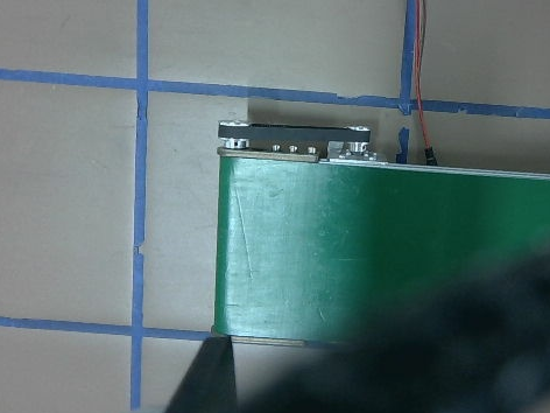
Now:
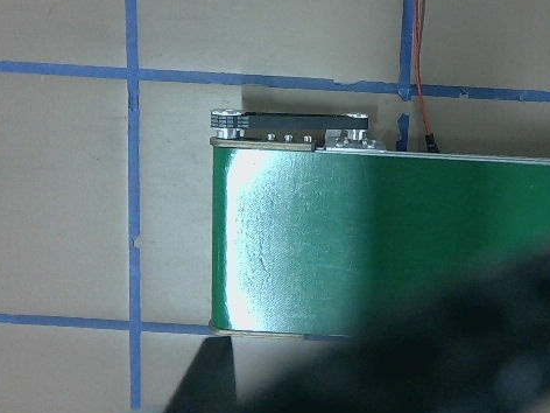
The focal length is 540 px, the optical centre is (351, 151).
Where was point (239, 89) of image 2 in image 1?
[245, 101]
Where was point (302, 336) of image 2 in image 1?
[302, 342]
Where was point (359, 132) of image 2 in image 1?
[361, 144]
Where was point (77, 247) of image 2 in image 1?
[82, 253]
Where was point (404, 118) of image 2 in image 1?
[405, 132]
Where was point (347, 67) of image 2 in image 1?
[350, 81]
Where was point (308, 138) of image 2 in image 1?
[312, 149]
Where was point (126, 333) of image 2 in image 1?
[128, 338]
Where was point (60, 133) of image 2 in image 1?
[69, 141]
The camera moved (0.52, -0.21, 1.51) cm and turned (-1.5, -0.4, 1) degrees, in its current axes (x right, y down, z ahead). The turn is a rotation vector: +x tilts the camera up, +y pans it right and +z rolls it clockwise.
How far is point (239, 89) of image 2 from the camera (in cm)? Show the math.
Match in image 1: (245, 101)
Lens distortion: small
Without the rotation = (245, 101) rotated by (1.5, 0.4, -1) degrees = (248, 89)
Shift in x = 248 - 239 = 9 px, too small to triangulate
Estimated depth ~ 47.8 cm
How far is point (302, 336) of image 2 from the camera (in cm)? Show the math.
Match in image 1: (302, 342)
Lens distortion: small
Without the rotation = (302, 342) rotated by (1.5, 0.4, -1) degrees = (309, 327)
Shift in y = 327 - 336 = -9 px, too small to triangulate
Estimated depth ~ 44.1 cm
